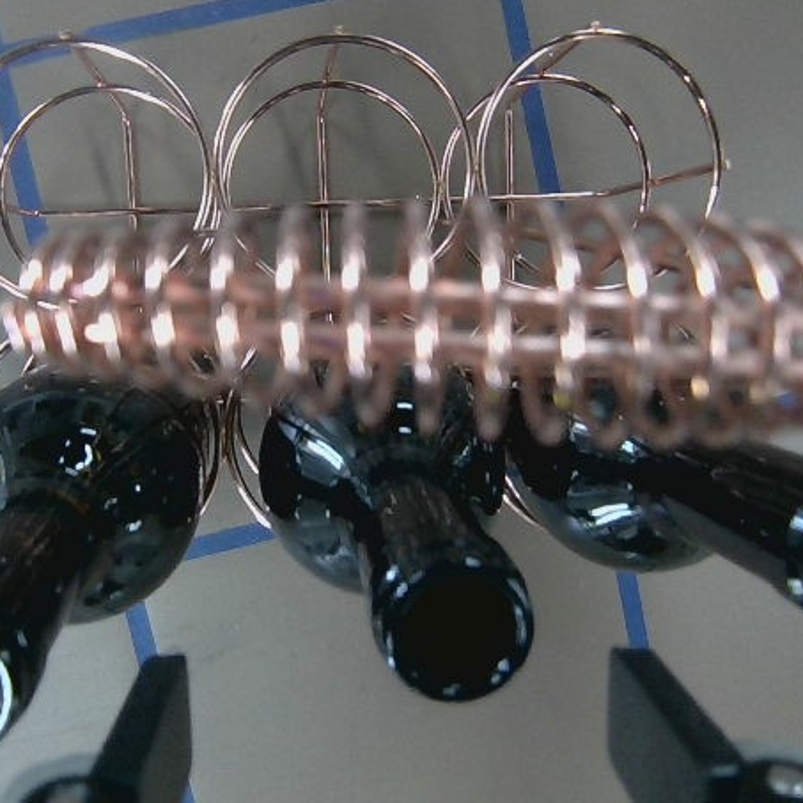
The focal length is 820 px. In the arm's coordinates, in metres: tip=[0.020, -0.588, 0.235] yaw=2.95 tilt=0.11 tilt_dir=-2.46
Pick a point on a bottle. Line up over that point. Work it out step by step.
Bottle: at (71, 479)
Spot straight below the gripper: (361, 585)
Error right in the image ≈ -0.072 m
Error up in the image ≈ 0.034 m
Image right, in the arm's axes = (cos(yaw), sin(yaw)) = (cos(2.95), sin(2.95)) = (-0.982, 0.190)
Image up, in the arm's axes = (-sin(yaw), cos(yaw)) = (-0.190, -0.982)
Move = error right × image right + error up × image up = -0.072 × (-0.982, 0.190) + 0.034 × (-0.190, -0.982) = (0.064, -0.047) m
Target = tip + move = (0.020, -0.588) + (0.064, -0.047) = (0.084, -0.635) m
Length of the move = √(0.064² + (-0.047)²) = 0.079 m
Lined up before moving (within 0.02 m)? 0.079 ≥ 0.02, so no
